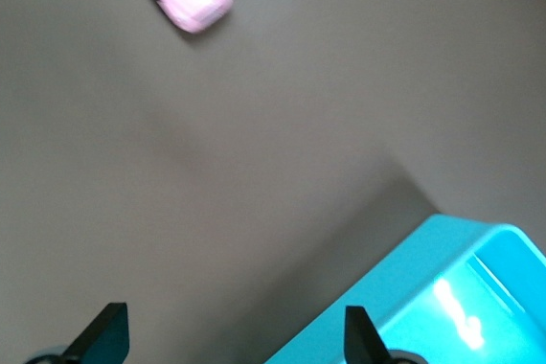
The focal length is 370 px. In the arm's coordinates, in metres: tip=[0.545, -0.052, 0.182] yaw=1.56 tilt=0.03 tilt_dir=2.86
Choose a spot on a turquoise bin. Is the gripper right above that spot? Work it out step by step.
Turquoise bin: pixel (466, 296)
Spot straight below the gripper: (249, 224)
Error right in the image ≈ 0.213 m
Error up in the image ≈ -0.075 m
Image right, in the arm's axes = (cos(yaw), sin(yaw)) = (cos(1.56), sin(1.56)) = (0.011, 1.000)
Image up, in the arm's axes = (-sin(yaw), cos(yaw)) = (-1.000, 0.011)
Move = error right × image right + error up × image up = 0.213 × (0.011, 1.000) + (-0.075) × (-1.000, 0.011) = (0.077, 0.212) m
Goal = tip + move = (0.545, -0.052) + (0.077, 0.212) = (0.622, 0.160) m
Length of the move = √(0.077² + 0.212²) = 0.226 m
Lined up (within 0.02 m)? 0.226 ≥ 0.02, so no
